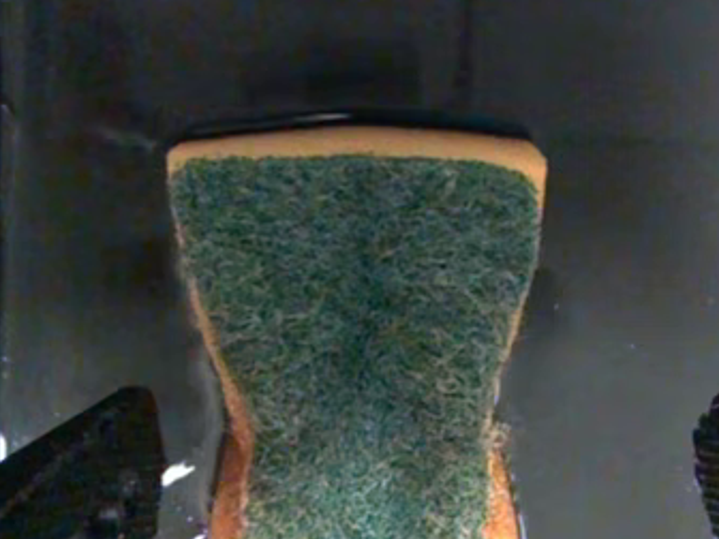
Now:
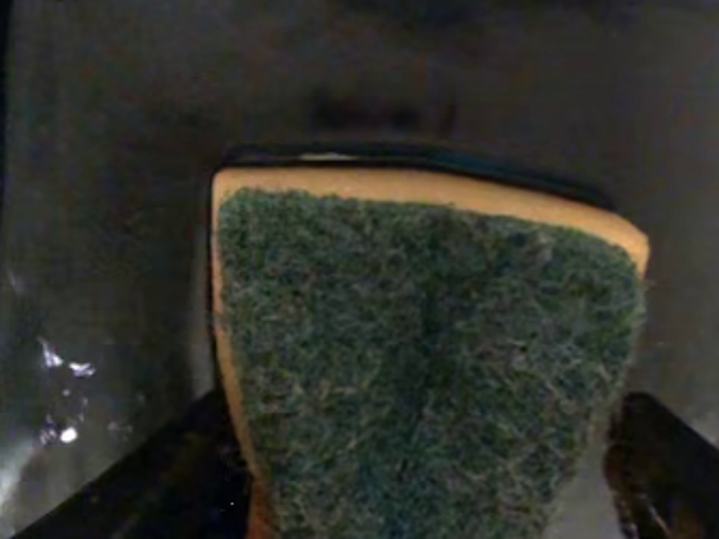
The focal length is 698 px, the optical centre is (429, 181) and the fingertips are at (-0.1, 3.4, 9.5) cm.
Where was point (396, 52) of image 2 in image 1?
[333, 31]
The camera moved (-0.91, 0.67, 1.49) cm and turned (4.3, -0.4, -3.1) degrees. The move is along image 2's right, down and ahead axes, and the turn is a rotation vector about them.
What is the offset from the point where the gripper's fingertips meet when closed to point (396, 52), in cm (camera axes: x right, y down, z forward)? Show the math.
Match in image 1: (333, 31)
Lens distortion: small
Corrected for the turn = (333, 31) rotated by (-4.3, 0.4, 3.1) degrees = (346, 80)
Disparity in x = 346 − 396 = -50 px
Pixels from centre = 346 − 429 = -83 px
Depth = (focal length × move right − pixels from centre × move ahead) ÷ disparity = (698 × (-0.91) − (-83) × 1.49) ÷ (-50) = (-635.18 − (-123.67)) ÷ (-50) = -511.51 ÷ (-50) = 10.2 cm
Right of the camera = (x − centre x) × depth ÷ focal length = (396 − 429) × 10.2 ÷ 698 = -0.5 cm
Down from the camera = (y − centre y) × depth ÷ focal length = (52 − 181) × 10.2 ÷ 698 = -1.9 cm
Offset = (right, down, depth) − fingertips = (-0.5, -1.9, 10.2) − (-0.1, 3.4, 9.5) = (-0.4, -5.3, 0.7) cm
If I closed now, would that point be between the fingertips? no
